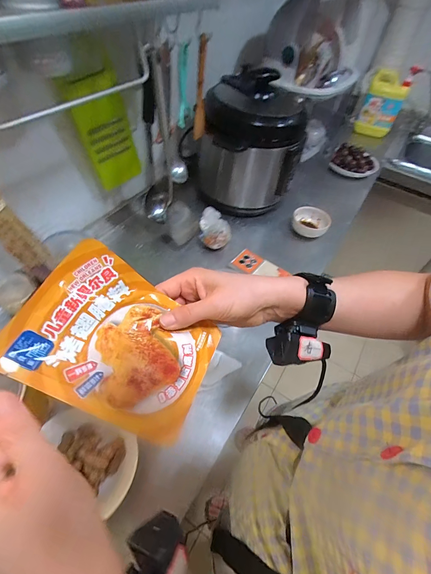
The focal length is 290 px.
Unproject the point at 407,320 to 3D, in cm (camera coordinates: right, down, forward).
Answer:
(21.1, 3.7, 31.1)

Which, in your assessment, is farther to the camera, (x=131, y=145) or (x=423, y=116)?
(x=423, y=116)

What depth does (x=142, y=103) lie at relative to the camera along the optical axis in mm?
546

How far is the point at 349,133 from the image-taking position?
4.040 ft

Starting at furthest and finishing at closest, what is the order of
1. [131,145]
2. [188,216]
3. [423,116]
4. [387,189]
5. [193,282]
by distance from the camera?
[423,116] > [387,189] > [188,216] > [131,145] > [193,282]

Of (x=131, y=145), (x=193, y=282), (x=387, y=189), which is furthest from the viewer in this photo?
(x=387, y=189)

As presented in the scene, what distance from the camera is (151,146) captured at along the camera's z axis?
630 mm

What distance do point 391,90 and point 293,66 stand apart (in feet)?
2.03

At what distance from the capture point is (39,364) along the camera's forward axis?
0.664 feet

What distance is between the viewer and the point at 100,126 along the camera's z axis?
0.55 m

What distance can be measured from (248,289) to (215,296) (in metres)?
0.03

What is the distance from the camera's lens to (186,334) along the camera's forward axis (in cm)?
26.2

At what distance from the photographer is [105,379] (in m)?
0.22

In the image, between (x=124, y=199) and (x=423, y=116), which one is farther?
(x=423, y=116)

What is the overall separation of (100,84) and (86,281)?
458 millimetres

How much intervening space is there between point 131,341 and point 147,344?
0.53 inches

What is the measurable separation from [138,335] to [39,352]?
0.231 ft

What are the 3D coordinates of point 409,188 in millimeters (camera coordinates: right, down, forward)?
(732, -372, 1074)

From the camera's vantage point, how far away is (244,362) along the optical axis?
1.777 ft

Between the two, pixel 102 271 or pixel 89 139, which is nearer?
pixel 102 271

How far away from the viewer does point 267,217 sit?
817mm

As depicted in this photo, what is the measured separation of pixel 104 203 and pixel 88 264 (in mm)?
538

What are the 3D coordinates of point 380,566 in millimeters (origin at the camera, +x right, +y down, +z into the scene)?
(92, 157, 158)
